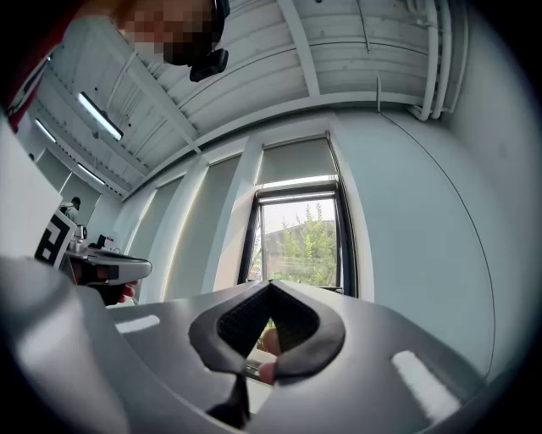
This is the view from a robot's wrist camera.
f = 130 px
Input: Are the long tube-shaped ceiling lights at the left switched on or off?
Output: The ceiling lights are switched on.
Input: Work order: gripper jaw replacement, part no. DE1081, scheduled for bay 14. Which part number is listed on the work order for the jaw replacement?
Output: Part no. DE1081
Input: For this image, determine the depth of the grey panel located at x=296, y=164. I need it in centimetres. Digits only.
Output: 113.2
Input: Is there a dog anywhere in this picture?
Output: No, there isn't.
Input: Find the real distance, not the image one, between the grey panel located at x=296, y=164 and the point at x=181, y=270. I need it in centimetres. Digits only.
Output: 150.7
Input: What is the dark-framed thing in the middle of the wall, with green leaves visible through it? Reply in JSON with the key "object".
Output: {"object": "window"}
